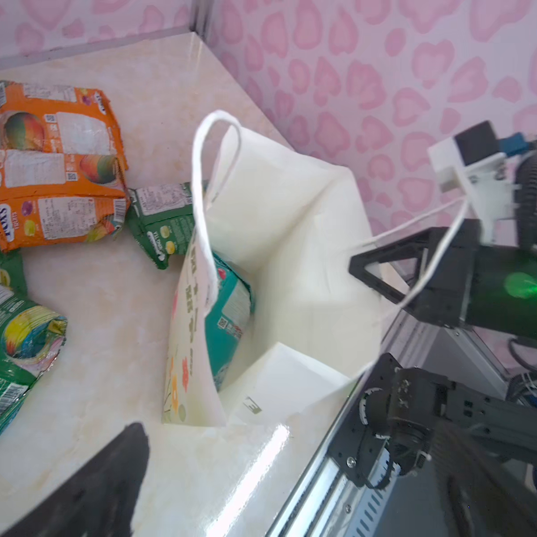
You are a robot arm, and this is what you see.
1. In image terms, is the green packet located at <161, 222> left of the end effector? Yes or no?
Yes
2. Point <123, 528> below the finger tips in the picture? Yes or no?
Yes.
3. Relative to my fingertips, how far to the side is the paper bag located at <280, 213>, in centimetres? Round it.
Probably 1 centimetre to the left.
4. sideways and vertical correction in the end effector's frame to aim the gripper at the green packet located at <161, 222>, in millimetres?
You'd move 181 millimetres to the left and 50 millimetres down.
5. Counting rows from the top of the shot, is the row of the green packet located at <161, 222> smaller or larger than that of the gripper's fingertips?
The row number is smaller for the green packet located at <161, 222>.
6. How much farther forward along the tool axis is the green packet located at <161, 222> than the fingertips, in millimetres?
That'd be 342 millimetres.
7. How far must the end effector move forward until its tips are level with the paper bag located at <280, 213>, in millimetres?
About 254 millimetres, forward only.
